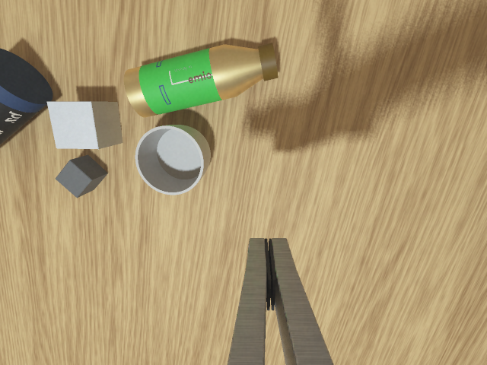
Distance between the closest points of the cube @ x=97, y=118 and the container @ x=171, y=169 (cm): 4cm
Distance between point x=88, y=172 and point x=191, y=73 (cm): 16cm
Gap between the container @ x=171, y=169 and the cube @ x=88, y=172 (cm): 6cm
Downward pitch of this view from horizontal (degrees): 73 deg
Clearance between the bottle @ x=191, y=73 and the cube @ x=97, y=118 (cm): 4cm
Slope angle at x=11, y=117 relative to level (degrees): 68 deg
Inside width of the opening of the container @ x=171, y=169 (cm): 6cm
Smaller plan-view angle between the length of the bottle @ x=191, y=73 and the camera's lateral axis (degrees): 12 deg
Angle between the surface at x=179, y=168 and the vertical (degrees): 90 deg
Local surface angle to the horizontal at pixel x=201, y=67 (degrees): 15 deg
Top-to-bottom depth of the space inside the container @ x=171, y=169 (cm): 4cm
